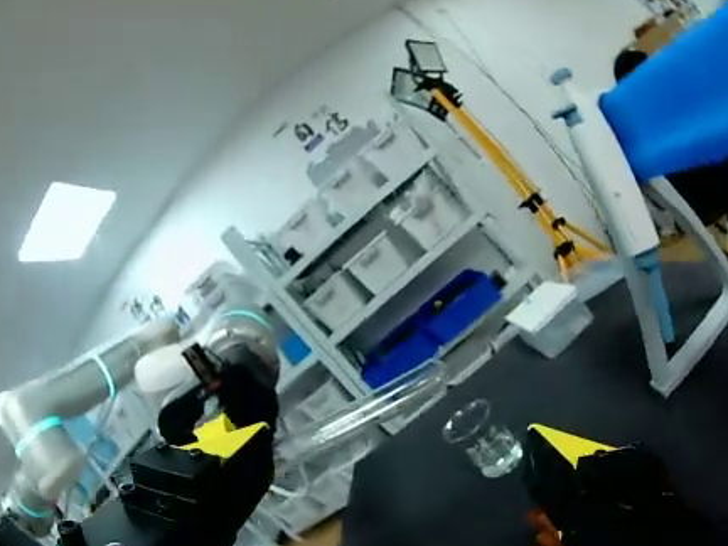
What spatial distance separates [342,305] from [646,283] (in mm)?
1731

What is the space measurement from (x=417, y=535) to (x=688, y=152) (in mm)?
477

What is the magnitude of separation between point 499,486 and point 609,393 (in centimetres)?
16.8

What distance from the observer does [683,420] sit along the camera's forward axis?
0.649 ft

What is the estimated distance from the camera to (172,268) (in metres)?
2.536

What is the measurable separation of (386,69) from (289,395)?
8.083ft

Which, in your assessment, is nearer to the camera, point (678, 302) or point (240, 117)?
point (678, 302)

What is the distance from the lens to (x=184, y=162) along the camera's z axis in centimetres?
235.0

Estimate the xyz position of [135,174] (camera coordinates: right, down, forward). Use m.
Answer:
(-1.569, -0.700, 2.007)

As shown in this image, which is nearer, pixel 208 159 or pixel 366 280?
pixel 366 280

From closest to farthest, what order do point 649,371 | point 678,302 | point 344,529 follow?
point 649,371, point 678,302, point 344,529

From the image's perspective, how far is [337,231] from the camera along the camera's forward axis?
186.2 centimetres

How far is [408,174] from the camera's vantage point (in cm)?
182.1

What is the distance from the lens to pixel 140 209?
2341mm

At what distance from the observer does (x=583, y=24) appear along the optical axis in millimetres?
2115

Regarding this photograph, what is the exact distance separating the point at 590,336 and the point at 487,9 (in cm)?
297.1

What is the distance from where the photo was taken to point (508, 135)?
221.9 centimetres

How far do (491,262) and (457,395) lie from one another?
1821 mm

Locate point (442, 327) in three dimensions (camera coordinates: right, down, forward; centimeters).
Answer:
(39.3, 27.4, 174.7)

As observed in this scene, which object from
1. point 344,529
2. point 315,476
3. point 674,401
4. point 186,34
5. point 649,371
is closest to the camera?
point 674,401

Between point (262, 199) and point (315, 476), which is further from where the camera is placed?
point (262, 199)

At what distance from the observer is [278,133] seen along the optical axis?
2.414 metres

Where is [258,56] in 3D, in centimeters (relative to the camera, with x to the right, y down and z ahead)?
(-71.9, -142.7, 195.7)
